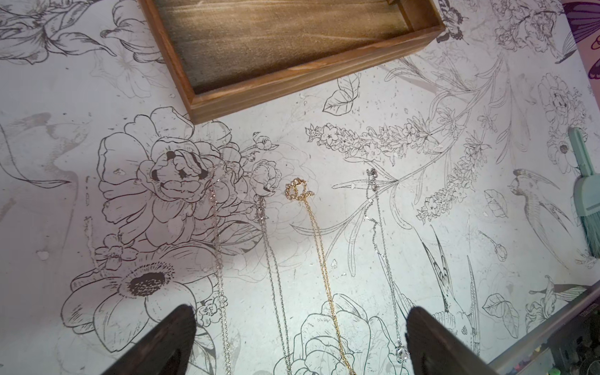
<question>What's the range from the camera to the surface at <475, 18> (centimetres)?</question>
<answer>36.8 cm.</answer>
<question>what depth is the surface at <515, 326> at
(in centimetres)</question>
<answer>29.0 cm.</answer>
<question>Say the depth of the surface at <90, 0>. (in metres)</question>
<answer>0.193 m.</answer>
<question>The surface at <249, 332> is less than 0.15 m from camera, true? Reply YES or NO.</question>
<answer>NO.</answer>
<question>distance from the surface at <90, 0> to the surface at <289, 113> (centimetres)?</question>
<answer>18.2 cm.</answer>
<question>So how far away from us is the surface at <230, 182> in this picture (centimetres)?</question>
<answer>20.7 cm.</answer>
